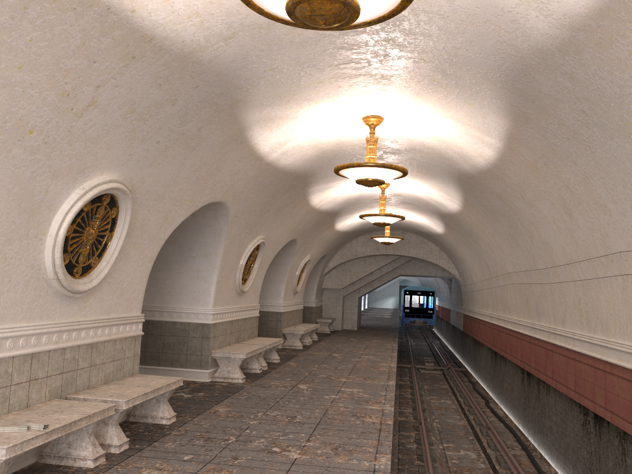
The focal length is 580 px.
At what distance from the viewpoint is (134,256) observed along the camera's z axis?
6.73 meters

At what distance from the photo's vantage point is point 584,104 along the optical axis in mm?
4826

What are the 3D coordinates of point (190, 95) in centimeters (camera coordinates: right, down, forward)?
(-121, -136, 557)

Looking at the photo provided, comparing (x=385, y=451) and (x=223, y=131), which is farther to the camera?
(x=223, y=131)

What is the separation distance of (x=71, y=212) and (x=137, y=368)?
2.72 metres

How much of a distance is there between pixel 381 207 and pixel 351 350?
5024 millimetres

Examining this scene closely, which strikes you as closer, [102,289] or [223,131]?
[102,289]

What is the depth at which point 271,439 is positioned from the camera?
625 cm

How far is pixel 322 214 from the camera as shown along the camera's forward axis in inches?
564

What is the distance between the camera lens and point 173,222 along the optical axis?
739 centimetres

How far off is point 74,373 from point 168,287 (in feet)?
14.1

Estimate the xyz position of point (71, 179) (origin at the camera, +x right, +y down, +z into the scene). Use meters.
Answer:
(-2.13, -0.50, 5.02)

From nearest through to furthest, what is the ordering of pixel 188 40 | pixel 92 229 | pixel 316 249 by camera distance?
pixel 188 40, pixel 92 229, pixel 316 249

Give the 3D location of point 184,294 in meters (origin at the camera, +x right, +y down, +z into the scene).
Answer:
(-2.27, 0.99, 9.95)

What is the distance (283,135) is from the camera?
25.8 feet

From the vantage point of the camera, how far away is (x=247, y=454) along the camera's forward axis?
5.65m

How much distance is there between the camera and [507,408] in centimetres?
1325

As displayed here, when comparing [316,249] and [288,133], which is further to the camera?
[316,249]

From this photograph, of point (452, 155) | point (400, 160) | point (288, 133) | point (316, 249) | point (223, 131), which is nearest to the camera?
point (223, 131)

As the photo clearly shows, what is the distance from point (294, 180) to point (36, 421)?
6429mm

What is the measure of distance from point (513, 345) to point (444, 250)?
345 inches

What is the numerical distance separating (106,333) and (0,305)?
1771 millimetres

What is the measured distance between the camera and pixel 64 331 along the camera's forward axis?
5530 millimetres
